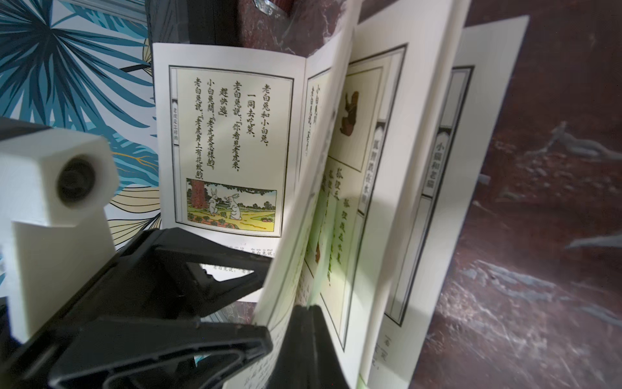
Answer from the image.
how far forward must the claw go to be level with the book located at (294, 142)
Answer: Roughly 14 cm.
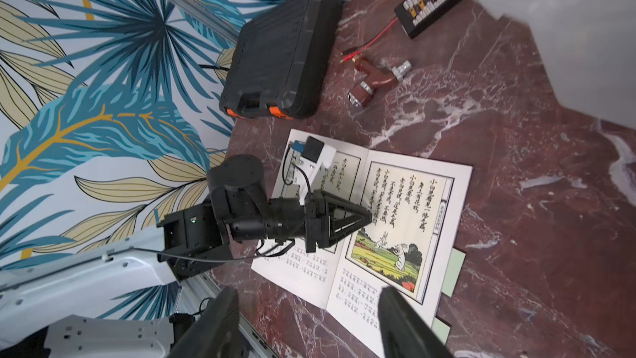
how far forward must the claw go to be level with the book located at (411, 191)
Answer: Roughly 24 cm.
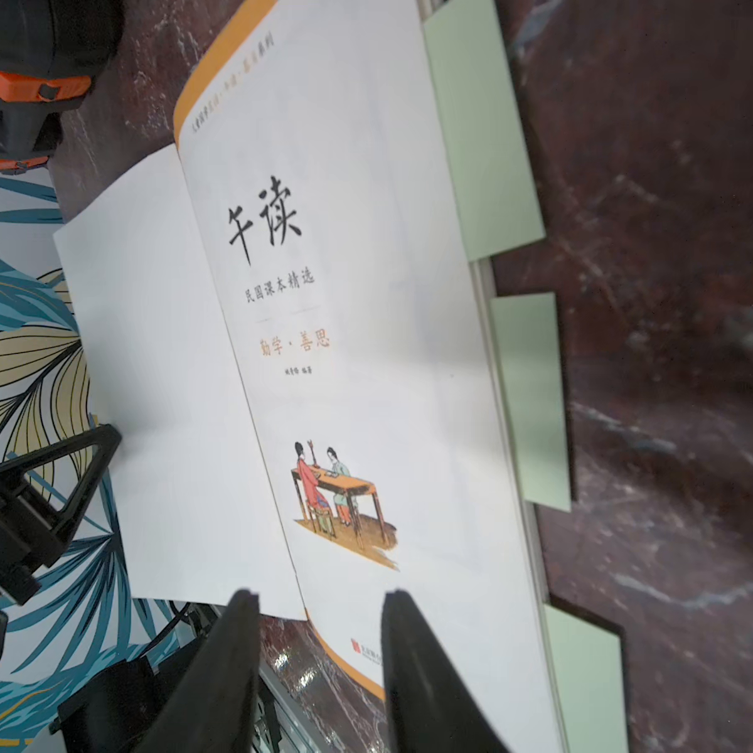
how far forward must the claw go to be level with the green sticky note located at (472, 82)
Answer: Roughly 5 cm.
